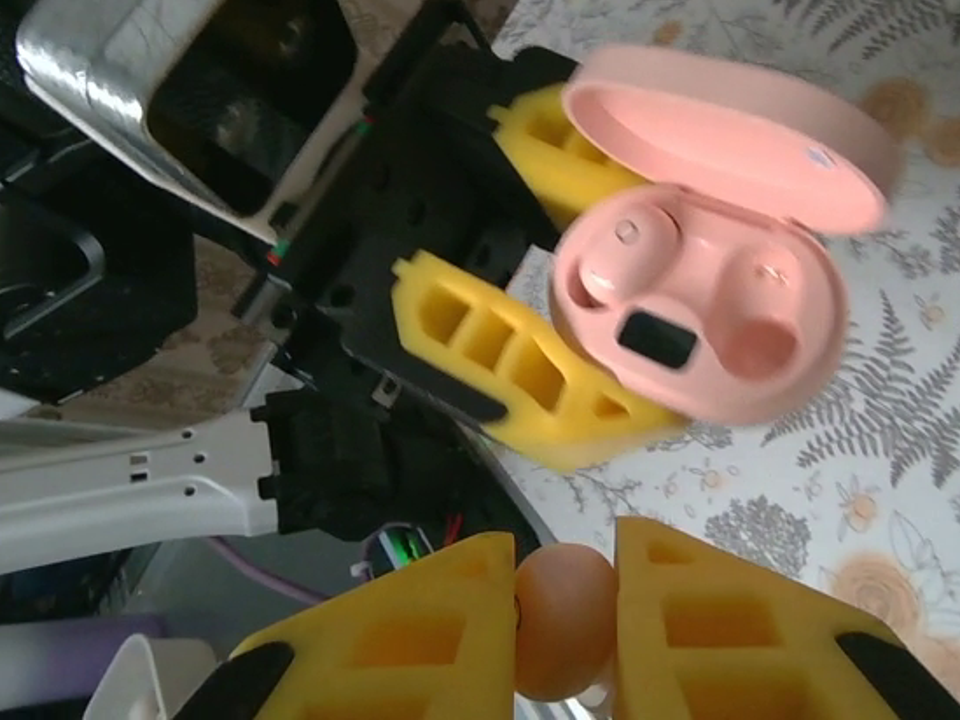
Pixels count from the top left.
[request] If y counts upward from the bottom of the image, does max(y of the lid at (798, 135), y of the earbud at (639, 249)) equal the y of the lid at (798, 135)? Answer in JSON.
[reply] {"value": "yes"}
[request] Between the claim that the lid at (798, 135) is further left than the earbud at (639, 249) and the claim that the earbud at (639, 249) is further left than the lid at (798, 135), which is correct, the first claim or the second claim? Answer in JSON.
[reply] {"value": "the second claim"}
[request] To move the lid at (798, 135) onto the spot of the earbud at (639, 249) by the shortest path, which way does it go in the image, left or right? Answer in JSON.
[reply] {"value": "left"}
